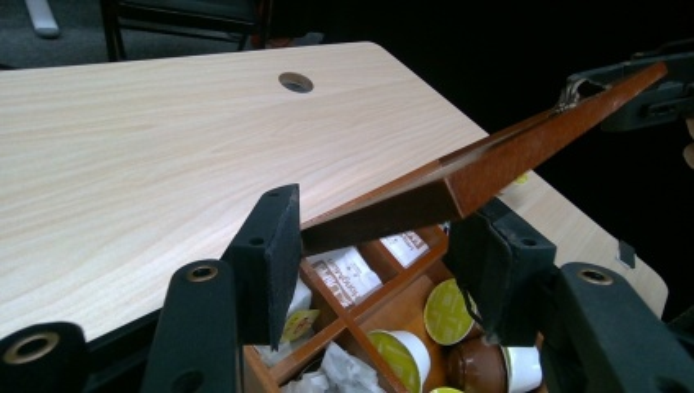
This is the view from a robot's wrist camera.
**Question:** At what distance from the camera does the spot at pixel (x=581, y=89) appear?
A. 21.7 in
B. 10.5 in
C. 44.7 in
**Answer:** B

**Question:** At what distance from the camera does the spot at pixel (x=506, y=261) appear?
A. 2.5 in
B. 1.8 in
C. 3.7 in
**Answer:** A

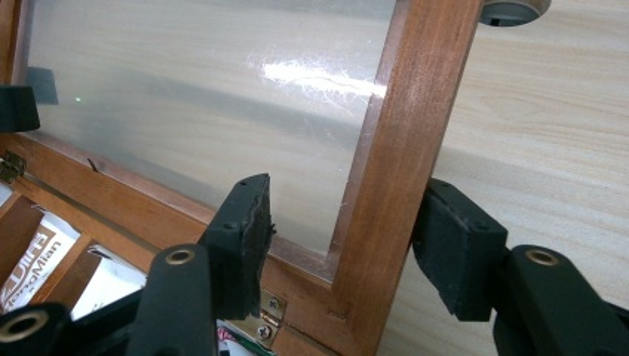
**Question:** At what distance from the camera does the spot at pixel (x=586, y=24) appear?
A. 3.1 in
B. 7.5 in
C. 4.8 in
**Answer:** B

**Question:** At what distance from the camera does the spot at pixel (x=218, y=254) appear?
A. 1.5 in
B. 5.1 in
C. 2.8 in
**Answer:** C

